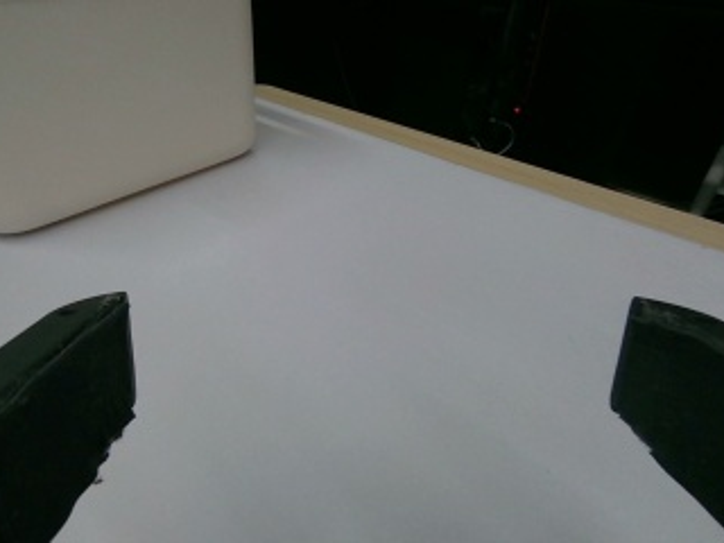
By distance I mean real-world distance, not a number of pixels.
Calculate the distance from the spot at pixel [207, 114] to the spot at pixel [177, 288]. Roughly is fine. 0.17 m.
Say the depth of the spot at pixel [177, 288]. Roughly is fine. 0.29 m.
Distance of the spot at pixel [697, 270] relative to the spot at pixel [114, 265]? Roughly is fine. 0.37 m.
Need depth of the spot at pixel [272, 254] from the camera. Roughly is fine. 0.32 m.
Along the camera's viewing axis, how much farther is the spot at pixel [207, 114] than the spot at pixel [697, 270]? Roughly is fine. 0.06 m.
